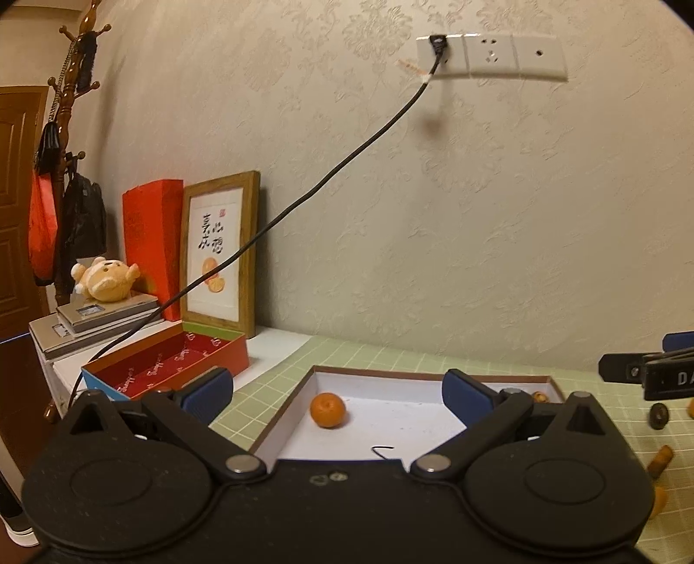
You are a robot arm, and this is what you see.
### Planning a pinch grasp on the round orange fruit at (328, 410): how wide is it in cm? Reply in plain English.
The breadth of the round orange fruit at (328, 410) is about 4.3 cm.

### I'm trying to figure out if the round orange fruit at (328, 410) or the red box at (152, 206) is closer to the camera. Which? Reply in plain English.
Checking the round orange fruit at (328, 410) against the red box at (152, 206), the one with less depth is the round orange fruit.

